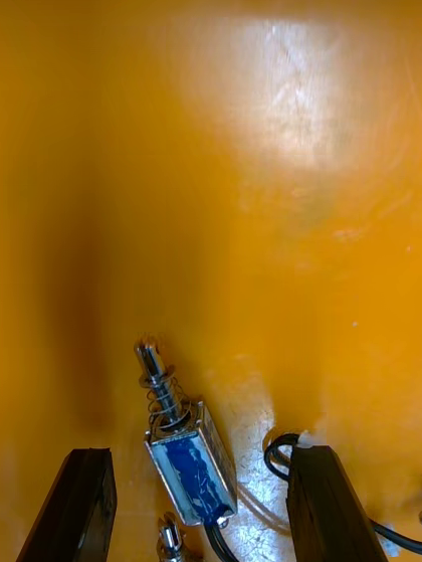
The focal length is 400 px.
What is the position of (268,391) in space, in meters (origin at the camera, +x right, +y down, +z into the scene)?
(0.016, 0.030, 0.108)

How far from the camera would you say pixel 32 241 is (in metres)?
0.09

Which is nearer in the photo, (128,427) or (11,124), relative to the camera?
(11,124)

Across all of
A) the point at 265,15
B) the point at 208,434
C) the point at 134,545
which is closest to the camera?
the point at 265,15

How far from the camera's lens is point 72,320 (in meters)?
0.10

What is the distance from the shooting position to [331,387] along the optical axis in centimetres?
10.8

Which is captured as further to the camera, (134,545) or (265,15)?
(134,545)

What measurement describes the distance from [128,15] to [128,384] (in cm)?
8.6

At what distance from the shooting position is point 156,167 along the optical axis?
0.09 meters

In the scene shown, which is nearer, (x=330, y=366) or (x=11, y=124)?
(x=11, y=124)

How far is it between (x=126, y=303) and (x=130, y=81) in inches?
1.98

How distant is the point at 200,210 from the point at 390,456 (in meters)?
0.09

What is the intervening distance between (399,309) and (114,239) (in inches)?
2.89

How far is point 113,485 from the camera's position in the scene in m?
0.10

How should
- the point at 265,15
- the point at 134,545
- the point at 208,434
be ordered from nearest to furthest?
the point at 265,15 < the point at 208,434 < the point at 134,545

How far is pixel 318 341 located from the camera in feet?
0.34

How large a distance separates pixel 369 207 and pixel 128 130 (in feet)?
0.19

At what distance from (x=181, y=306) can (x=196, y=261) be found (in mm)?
12

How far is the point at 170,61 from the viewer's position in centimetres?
8.1

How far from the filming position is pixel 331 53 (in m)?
0.08

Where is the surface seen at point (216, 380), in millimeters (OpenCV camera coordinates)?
(1, 27, 106)

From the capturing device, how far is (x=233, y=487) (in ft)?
0.35

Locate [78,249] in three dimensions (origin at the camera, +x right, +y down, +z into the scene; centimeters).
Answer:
(-3.1, -0.7, 9.3)
